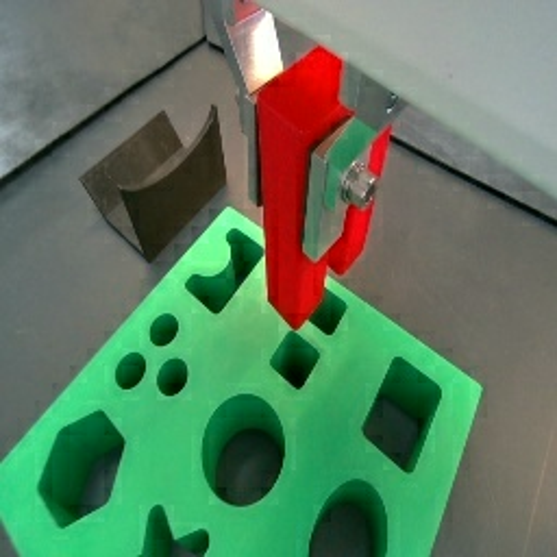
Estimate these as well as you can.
measured distance the surface at (16, 477) to the surface at (460, 355):
332 mm
proximity winner the surface at (460, 355) vs the surface at (423, 458):
the surface at (423, 458)
camera-to-surface at (423, 347) distance:
240 mm
the surface at (542, 399) depth value:
268 mm
sensor-to-surface at (16, 477) distance:
211 mm
the surface at (27, 436) depth from viewpoint:
223 mm
the surface at (423, 458) ↔ the surface at (542, 399) distance:
139 mm
the surface at (488, 438) distance from lens:
256 mm
